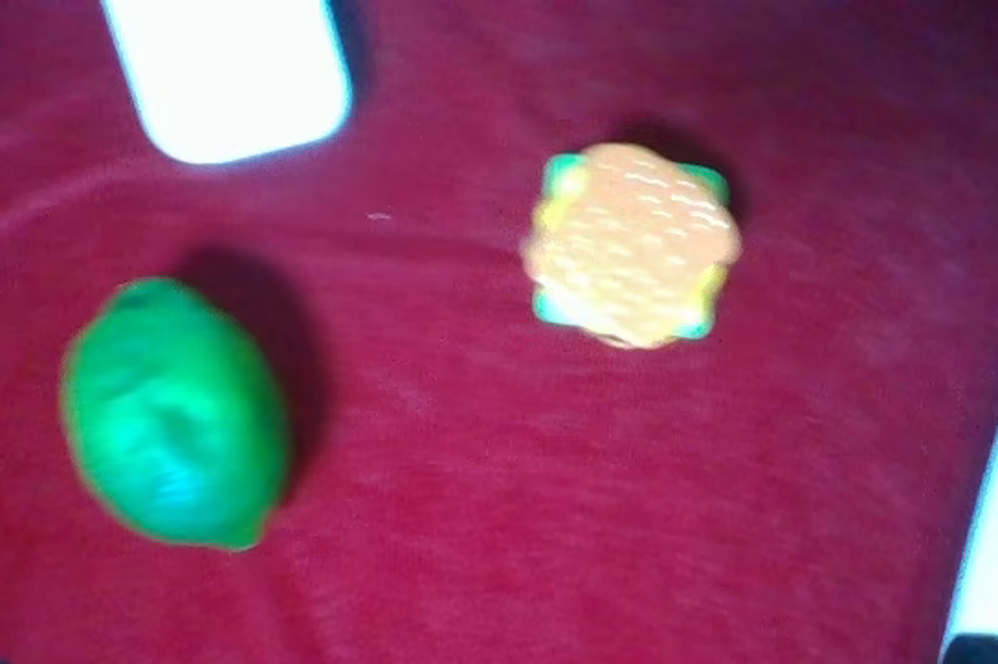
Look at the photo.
The width of the toy sandwich is 0.06 m.
From where the picture was taken, the toy sandwich is about 0.34 m away.
